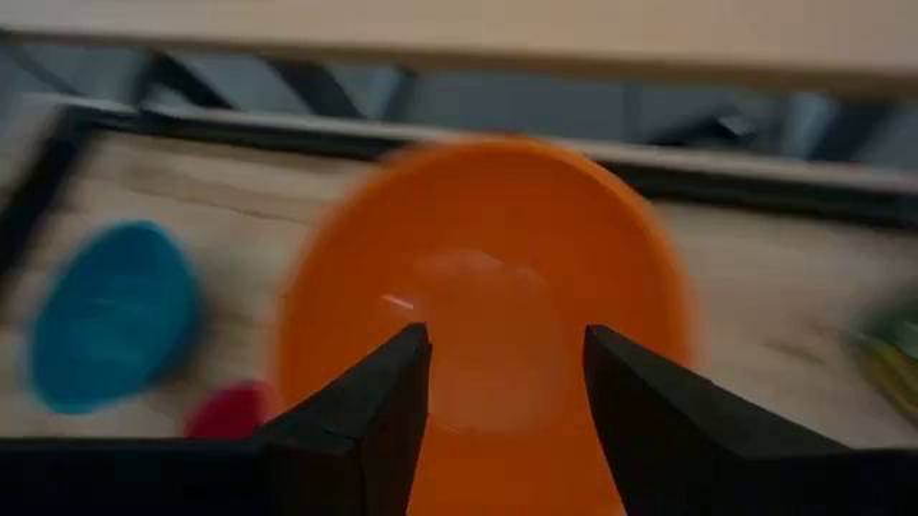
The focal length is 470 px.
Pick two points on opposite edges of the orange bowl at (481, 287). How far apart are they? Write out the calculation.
True size ≈ 22.4 cm
Opposite edges: (276, 326), (693, 326)
Size in the image = 693 - 276 = 417 px
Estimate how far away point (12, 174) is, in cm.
54.4
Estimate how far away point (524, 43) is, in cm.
35.4
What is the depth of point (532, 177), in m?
0.264
